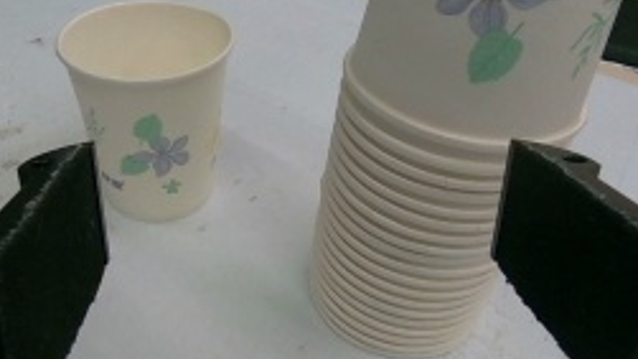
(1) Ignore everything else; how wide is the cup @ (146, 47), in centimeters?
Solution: roughly 5.5 cm
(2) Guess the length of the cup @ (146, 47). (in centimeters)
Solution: roughly 9.9 cm
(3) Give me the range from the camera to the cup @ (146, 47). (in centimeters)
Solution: roughly 25.8 cm
